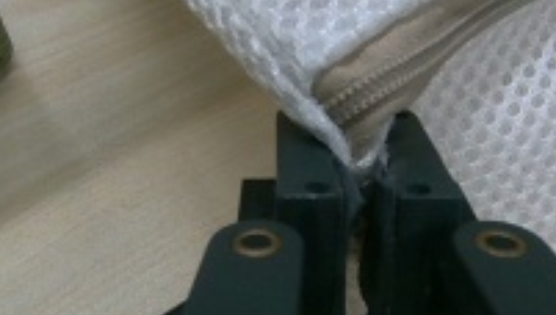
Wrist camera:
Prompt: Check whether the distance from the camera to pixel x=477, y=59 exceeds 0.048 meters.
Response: yes

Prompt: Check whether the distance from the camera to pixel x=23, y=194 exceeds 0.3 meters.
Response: no

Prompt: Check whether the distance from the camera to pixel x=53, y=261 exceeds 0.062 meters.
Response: yes

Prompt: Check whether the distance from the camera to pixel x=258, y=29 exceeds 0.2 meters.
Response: no

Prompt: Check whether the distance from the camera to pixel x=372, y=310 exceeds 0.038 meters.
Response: yes

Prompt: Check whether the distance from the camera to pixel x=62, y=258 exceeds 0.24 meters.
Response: no

